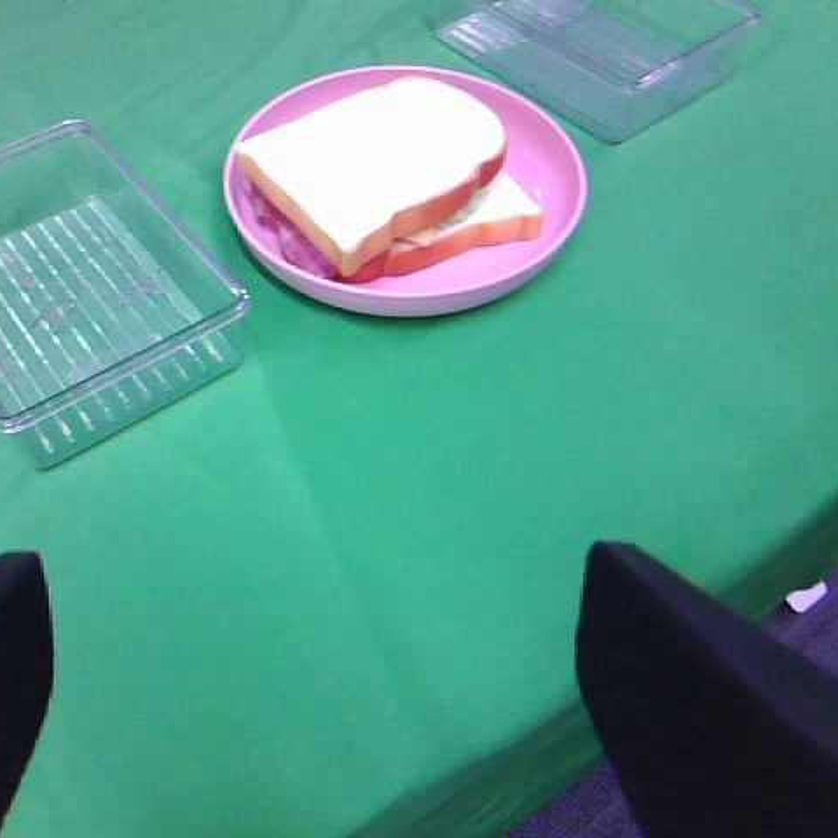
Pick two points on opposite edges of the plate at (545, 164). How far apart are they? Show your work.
Actual size ≈ 21.0 cm
Opposite edges: (224, 190), (587, 190)
Apparent size = 587 − 224 = 363 px
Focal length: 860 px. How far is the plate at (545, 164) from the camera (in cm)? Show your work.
Depth = focal length × actual size / apparent size = 860 × 21.0 / 363 = 49.8 cm
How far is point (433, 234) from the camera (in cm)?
48.6
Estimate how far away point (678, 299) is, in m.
0.482
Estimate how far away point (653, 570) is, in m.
0.107
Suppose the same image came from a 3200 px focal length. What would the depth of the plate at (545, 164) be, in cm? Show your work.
Depth = focal length × actual size / apparent size = 3200 × 21.0 / 363 = 185.1 cm
